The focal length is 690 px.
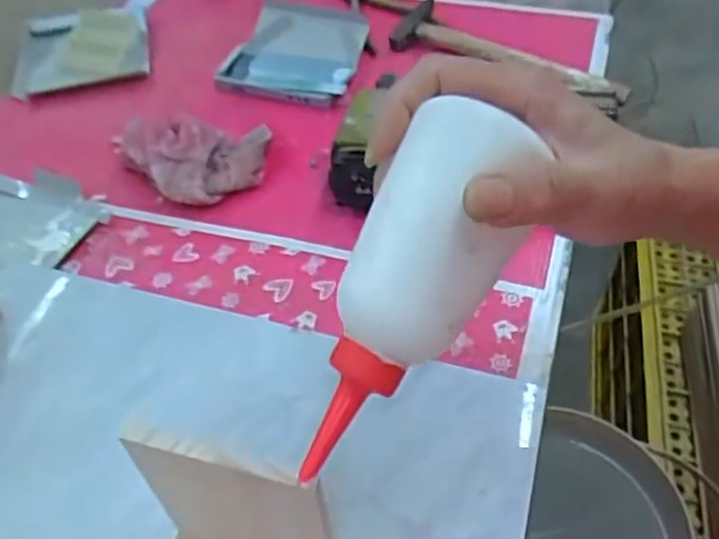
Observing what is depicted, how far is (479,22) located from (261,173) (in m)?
0.362

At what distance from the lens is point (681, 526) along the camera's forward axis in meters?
0.751

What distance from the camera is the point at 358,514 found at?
38.6 cm

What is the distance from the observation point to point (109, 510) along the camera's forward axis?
0.400 metres

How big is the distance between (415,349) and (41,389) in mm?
291

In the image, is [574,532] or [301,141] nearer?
[301,141]

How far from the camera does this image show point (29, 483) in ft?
1.343

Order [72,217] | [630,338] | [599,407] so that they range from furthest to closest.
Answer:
[599,407] > [630,338] > [72,217]

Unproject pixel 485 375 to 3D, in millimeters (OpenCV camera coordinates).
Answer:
(81, 68, 444)

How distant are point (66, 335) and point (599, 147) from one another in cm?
36.8

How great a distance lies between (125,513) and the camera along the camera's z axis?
397 mm

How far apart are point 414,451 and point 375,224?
0.195 meters

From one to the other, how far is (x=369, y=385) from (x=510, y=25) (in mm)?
655

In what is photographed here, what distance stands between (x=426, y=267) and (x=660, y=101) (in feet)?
5.860

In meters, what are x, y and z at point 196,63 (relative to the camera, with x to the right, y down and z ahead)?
(-0.180, -0.230, 0.766)

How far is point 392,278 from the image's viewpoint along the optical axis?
255mm

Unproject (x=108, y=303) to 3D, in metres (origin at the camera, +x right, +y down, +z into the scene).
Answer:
(-0.177, 0.024, 0.490)

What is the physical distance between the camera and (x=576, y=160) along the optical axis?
0.260 metres

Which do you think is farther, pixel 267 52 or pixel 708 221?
pixel 267 52

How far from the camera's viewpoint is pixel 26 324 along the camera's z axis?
1.565ft

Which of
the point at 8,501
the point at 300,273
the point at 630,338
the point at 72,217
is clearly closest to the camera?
the point at 8,501

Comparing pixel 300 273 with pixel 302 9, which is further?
pixel 302 9

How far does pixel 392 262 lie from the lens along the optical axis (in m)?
0.255
